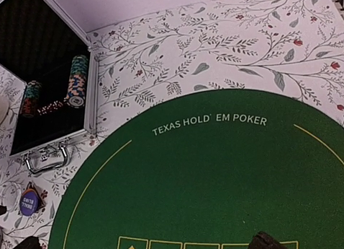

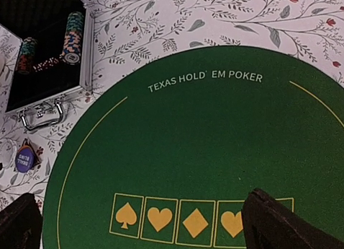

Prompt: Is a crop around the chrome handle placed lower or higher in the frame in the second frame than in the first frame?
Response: higher

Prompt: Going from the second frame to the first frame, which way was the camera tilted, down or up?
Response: up

